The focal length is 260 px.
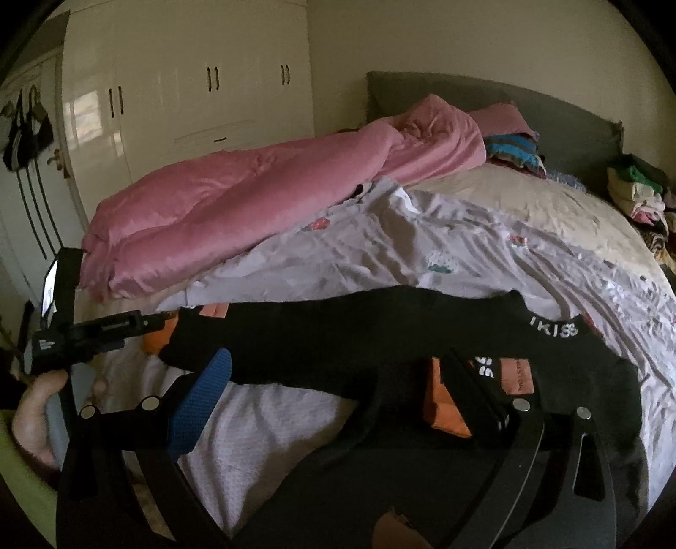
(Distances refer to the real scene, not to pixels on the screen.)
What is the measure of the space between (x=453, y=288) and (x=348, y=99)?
96.11 inches

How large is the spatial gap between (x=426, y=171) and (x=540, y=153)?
1227 mm

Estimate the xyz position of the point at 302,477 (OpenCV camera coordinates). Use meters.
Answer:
(-0.025, 0.150, 0.151)

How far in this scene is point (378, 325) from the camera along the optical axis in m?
0.286

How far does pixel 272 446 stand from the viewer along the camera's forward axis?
0.187 metres

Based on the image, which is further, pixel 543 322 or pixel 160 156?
pixel 160 156

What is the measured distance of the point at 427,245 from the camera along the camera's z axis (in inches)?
16.62

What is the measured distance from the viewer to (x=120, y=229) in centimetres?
36.6

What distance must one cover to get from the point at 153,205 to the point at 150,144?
1.443 m

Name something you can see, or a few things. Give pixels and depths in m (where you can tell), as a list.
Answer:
- pink duvet (262, 202): 0.484 m
- grey headboard (563, 124)

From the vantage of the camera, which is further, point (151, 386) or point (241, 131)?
point (241, 131)

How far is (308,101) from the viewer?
2275 mm

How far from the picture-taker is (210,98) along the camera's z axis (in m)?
1.459

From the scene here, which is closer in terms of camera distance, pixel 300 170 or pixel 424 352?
pixel 424 352

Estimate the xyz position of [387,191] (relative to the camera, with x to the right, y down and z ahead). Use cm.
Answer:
(13.0, -21.8, 62.4)

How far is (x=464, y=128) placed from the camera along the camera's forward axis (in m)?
1.068

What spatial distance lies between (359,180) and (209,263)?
42.3 centimetres

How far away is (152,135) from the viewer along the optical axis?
124.7 cm
